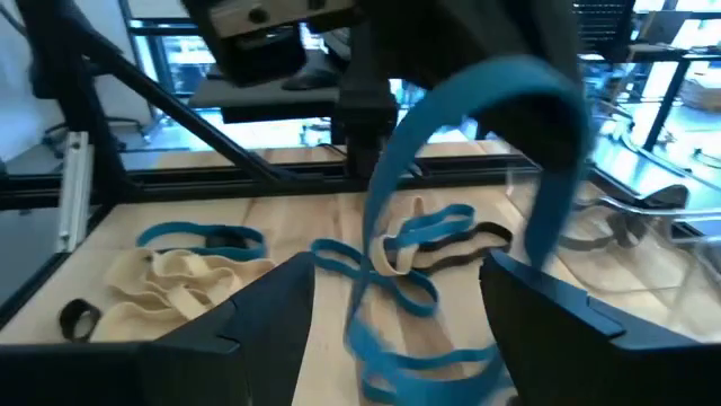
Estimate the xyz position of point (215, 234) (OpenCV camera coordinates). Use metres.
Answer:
(-0.179, 0.036, 0.430)

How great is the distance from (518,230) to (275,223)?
12.42 inches

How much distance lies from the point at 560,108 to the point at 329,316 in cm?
29.9

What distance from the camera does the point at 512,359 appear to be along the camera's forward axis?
86mm

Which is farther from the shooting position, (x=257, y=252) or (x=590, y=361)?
(x=257, y=252)

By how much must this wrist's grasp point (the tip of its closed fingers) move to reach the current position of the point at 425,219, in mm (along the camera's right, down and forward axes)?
(62, 1, 347)

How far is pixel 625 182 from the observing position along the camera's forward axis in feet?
1.775

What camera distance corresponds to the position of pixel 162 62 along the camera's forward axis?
10.438ft

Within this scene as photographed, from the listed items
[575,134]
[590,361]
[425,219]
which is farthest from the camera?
[425,219]

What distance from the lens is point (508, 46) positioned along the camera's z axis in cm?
9.7

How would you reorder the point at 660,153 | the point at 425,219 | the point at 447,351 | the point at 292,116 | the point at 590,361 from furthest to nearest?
the point at 660,153, the point at 292,116, the point at 425,219, the point at 447,351, the point at 590,361

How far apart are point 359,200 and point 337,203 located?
34mm

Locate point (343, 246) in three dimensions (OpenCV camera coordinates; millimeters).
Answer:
(-28, 49, 422)

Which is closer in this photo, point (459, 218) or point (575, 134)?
point (575, 134)

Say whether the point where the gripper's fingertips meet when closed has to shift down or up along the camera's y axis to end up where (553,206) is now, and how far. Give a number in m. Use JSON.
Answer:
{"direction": "up", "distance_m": 0.018}

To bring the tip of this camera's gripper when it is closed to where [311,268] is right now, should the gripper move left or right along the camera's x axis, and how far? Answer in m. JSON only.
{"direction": "left", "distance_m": 0.025}

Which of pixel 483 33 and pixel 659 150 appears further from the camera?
pixel 659 150

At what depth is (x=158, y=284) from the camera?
363mm

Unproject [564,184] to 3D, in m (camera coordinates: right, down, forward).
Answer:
(0.050, -0.005, 0.091)

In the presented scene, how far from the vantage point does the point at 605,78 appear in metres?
3.170

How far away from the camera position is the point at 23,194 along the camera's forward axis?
497 mm

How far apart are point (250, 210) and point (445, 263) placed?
0.898 ft

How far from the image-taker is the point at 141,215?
48.9cm

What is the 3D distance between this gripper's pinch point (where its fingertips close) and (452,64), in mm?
64

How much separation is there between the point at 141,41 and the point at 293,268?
380.2 cm

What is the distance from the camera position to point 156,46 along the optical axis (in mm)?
3122

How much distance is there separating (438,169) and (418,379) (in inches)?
14.35
